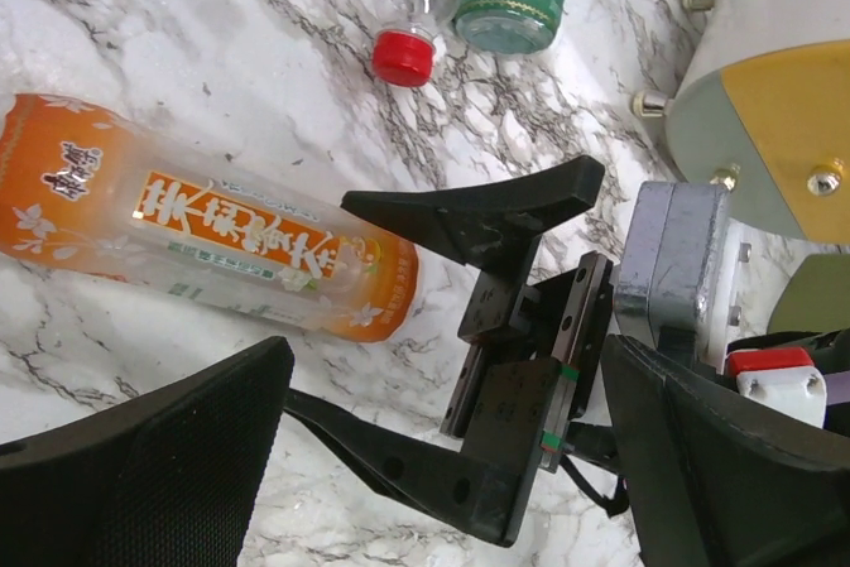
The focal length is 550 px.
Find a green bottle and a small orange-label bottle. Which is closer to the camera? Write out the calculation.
Green bottle: pixel (505, 19), depth: about 31.4 cm
Small orange-label bottle: pixel (104, 202), depth: about 19.3 cm
Depths: 19.3 < 31.4
Closer: small orange-label bottle
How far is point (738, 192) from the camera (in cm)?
48.0
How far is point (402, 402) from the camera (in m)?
0.357
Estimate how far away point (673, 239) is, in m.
0.140
